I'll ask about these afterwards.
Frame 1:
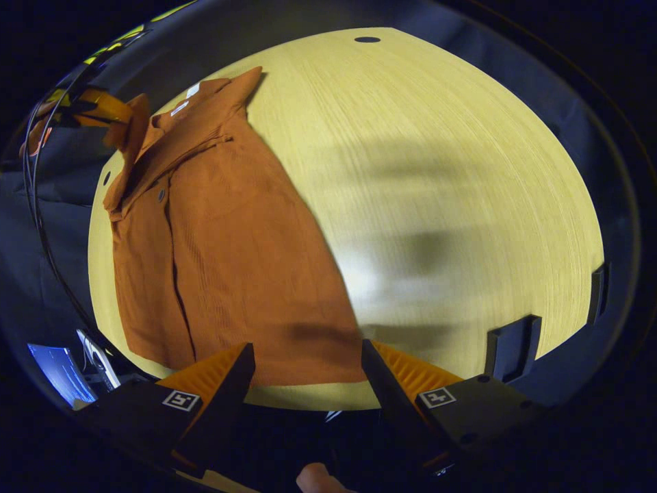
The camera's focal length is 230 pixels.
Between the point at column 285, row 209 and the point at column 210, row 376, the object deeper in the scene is the point at column 285, row 209.
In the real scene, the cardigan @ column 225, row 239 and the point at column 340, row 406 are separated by 238 millimetres, point to point.
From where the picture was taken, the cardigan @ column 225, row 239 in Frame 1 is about 221 millimetres away.
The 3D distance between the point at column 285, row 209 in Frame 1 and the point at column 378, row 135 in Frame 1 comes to 131 millimetres.
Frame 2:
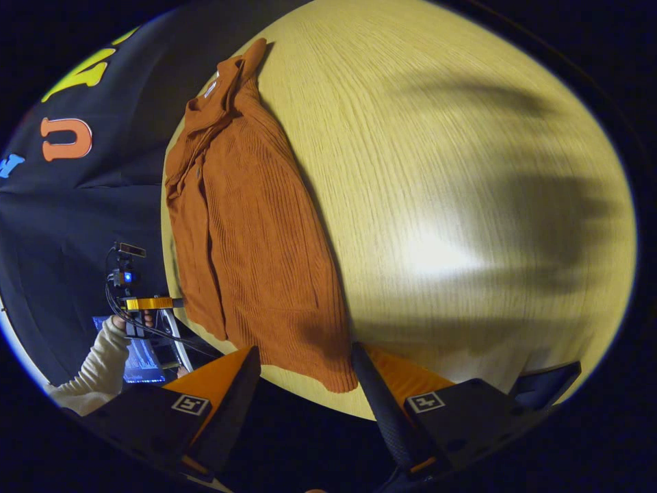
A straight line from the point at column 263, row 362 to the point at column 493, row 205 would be 265 millimetres long.
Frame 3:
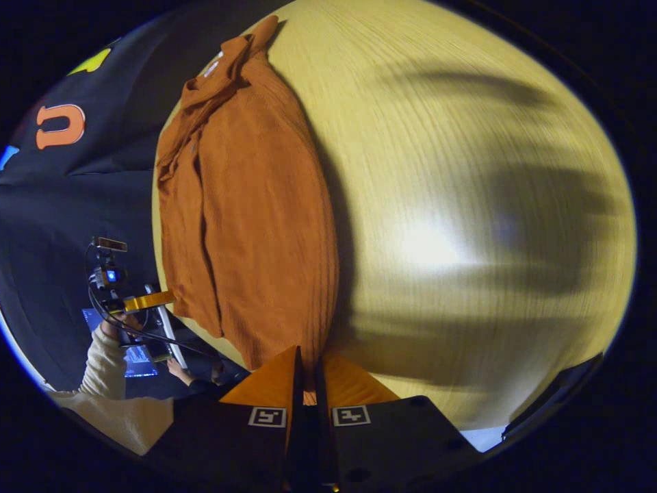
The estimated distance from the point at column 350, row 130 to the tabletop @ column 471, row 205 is 86 millimetres.
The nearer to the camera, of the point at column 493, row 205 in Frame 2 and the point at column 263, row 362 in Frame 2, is the point at column 493, row 205 in Frame 2.
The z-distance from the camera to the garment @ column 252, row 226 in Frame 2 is 206 millimetres.
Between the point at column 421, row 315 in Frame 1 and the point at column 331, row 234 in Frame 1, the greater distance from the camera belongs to the point at column 331, row 234 in Frame 1.
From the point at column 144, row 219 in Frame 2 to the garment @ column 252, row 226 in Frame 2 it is 1064 millimetres.
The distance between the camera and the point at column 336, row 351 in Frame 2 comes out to 148 millimetres.
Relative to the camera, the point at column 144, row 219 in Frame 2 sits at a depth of 828 millimetres.
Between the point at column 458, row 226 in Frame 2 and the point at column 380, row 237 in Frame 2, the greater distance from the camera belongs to the point at column 380, row 237 in Frame 2.
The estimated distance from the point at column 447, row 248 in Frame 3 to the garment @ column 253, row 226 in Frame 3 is 145 millimetres.
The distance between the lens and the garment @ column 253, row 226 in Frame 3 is 175 millimetres.
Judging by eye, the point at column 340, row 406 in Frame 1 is 171 millimetres from the camera.
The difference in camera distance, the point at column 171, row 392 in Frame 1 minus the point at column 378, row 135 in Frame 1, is -142 millimetres.
